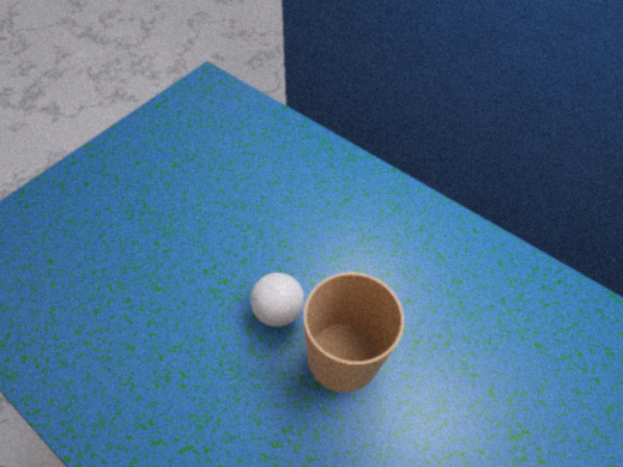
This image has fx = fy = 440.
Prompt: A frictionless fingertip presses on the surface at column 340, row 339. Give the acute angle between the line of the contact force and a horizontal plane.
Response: 90 degrees.

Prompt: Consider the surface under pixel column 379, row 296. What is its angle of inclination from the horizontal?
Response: 88 degrees.

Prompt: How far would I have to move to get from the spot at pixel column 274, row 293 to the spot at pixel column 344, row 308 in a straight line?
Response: 8.1 centimeters.

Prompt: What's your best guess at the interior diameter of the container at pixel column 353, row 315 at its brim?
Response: 9.0 centimeters.

